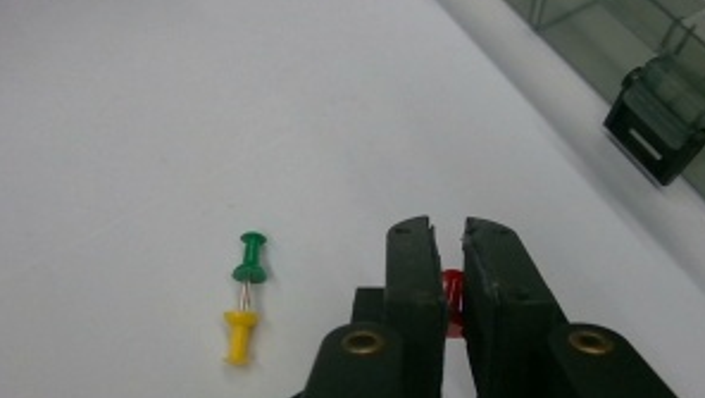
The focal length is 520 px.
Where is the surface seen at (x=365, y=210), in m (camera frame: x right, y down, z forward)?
(0.004, 0.004, 0.156)

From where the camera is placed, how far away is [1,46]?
20.8 cm

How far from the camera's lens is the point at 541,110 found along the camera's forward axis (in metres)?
0.17

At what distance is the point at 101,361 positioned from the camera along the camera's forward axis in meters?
0.14

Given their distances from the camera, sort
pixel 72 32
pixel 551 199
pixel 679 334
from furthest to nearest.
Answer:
pixel 72 32, pixel 551 199, pixel 679 334

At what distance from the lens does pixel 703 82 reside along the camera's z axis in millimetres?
120

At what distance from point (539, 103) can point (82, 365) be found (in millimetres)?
157

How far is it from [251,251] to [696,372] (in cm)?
12.3

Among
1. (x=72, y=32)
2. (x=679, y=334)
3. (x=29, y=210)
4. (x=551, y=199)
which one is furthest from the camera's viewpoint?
(x=72, y=32)

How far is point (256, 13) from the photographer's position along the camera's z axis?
0.661ft

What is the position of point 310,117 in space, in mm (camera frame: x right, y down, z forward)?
(-13, -26, 175)

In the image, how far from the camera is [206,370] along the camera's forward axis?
14.0cm

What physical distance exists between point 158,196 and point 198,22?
7.3cm

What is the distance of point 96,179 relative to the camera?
174 mm

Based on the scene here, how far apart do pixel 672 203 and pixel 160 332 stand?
0.497 ft

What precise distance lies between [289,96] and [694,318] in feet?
0.46

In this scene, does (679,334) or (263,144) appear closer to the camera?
(679,334)

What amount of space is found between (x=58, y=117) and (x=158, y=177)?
4.7cm

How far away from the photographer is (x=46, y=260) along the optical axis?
0.16 m

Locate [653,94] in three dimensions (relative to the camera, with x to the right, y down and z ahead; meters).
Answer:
(0.079, -0.028, 0.130)

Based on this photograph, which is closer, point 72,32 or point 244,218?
point 244,218

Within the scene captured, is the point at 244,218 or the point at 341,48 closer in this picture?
the point at 244,218

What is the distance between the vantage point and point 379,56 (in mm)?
184
